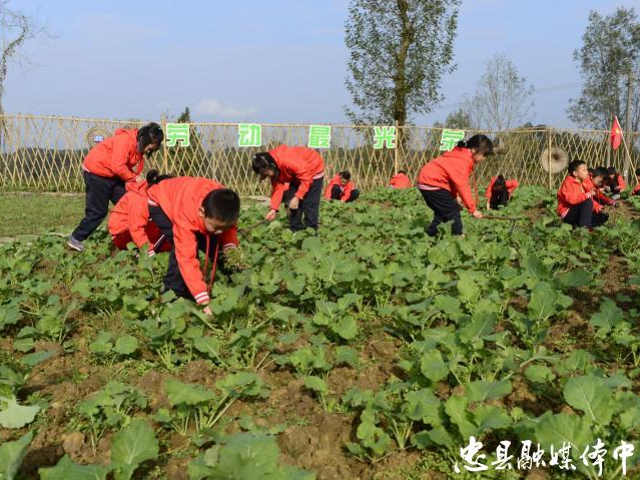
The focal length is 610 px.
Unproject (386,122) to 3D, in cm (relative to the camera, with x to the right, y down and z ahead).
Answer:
(229, -406, 2129)

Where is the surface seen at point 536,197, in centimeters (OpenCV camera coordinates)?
(426, -83, 1218)

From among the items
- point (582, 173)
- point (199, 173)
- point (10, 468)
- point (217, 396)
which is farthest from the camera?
point (199, 173)

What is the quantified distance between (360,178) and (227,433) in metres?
15.2

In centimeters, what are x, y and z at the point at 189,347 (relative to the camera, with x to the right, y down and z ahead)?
(-65, 54, 305)

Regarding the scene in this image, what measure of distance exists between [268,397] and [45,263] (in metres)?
3.54

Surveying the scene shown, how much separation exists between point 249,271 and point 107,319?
1.05m

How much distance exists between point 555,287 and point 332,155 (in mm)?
13392

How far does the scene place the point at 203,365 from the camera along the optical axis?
291 cm

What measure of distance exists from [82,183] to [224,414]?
48.8 ft

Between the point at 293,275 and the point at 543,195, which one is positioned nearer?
the point at 293,275

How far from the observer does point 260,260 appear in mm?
4859

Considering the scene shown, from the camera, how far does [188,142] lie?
50.4ft

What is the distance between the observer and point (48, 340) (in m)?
3.29

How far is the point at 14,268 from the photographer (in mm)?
4617

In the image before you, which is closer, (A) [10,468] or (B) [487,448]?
(A) [10,468]

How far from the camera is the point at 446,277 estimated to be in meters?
3.73

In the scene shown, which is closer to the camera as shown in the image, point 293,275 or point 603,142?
point 293,275

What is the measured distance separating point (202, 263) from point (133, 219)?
1075 mm

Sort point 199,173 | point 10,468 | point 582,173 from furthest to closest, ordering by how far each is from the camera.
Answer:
point 199,173
point 582,173
point 10,468

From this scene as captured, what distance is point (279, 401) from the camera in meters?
2.60

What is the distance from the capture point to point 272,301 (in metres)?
3.95

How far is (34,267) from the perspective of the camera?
5.20m
